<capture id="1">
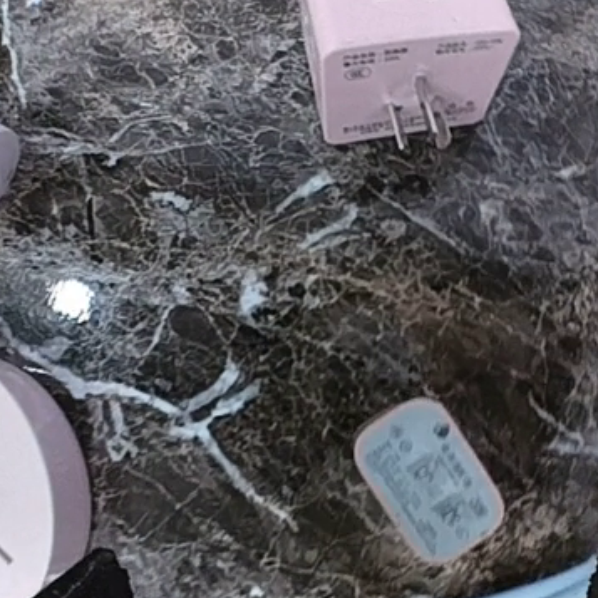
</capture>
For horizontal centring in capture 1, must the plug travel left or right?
left
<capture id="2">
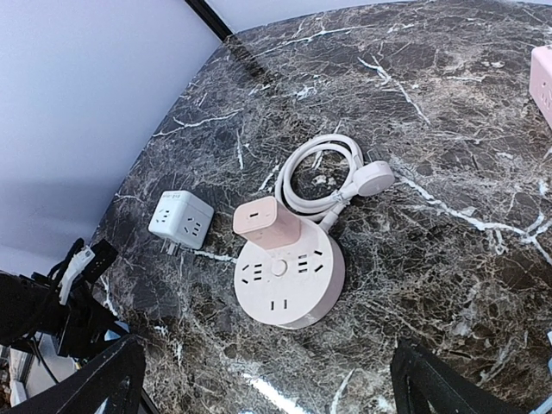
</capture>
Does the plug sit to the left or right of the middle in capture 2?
left
